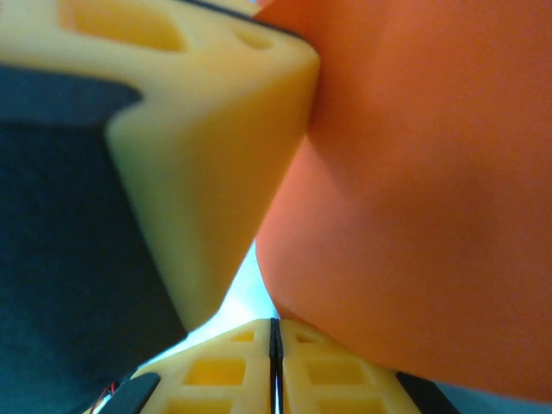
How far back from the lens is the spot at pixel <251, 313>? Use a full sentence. The spot at pixel <251, 313> sits 10.4 centimeters from the camera.
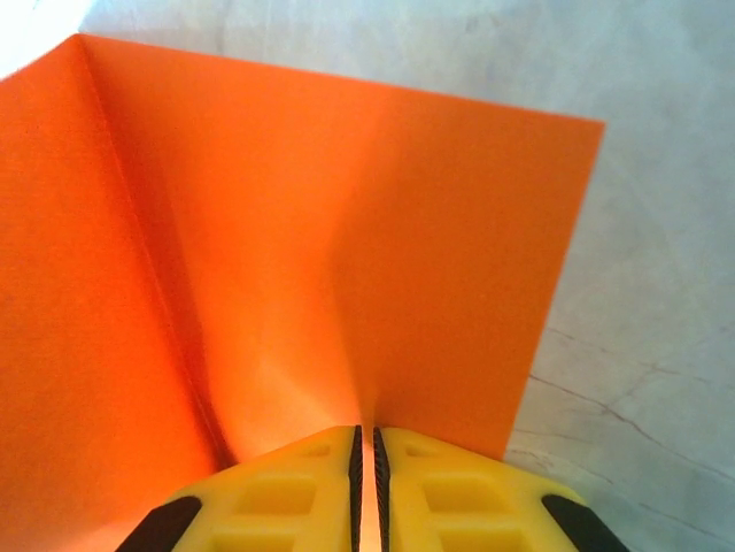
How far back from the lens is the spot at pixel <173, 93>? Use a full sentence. The spot at pixel <173, 93> sits 7.3 centimeters from the camera.
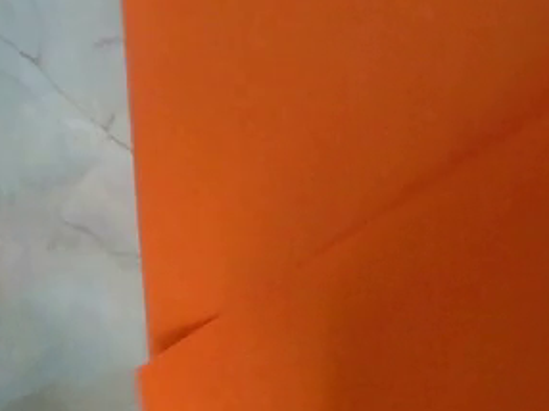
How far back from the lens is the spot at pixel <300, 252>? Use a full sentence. The spot at pixel <300, 252> sits 7.5 centimeters from the camera.
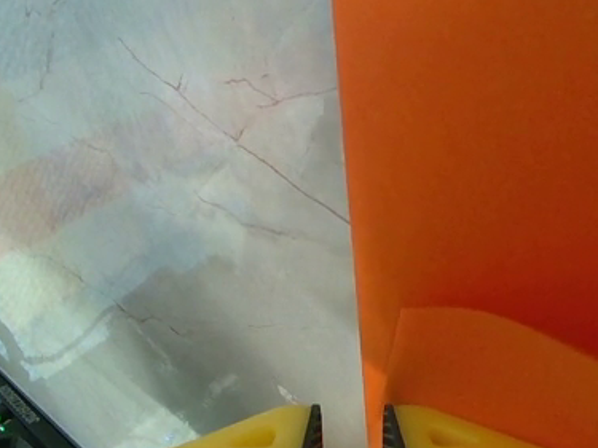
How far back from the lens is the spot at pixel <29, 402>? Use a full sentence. The spot at pixel <29, 402> sits 39.2 centimeters from the camera.
